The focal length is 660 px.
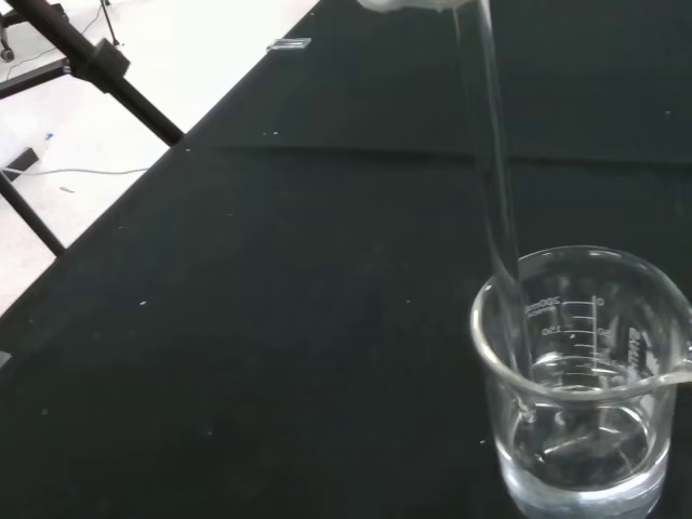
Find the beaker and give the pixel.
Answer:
[584,384]

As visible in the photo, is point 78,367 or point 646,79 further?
point 646,79

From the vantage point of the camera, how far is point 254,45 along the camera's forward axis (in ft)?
8.37

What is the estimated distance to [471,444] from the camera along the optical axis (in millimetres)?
301

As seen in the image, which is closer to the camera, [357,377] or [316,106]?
[357,377]

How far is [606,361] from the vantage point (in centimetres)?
26.6

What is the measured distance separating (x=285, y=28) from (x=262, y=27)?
14.4 centimetres

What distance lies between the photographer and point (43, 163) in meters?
2.20

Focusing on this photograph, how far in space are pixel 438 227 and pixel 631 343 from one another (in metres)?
0.18

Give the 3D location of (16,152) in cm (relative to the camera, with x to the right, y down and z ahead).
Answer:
(-111.1, -36.1, 223.1)

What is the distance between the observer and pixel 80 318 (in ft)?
1.43

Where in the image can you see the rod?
[495,184]

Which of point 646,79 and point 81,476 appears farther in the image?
point 646,79

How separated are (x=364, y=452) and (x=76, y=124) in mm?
2346

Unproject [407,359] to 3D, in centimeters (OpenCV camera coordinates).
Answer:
(3.0, 5.2, 34.6)

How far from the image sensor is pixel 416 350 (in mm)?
348

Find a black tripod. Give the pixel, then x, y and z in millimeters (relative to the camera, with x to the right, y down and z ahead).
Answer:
(87,60), at (-217, -166, 552)

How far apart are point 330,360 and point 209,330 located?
8.5cm

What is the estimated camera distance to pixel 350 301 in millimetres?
387

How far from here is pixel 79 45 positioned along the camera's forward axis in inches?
21.62
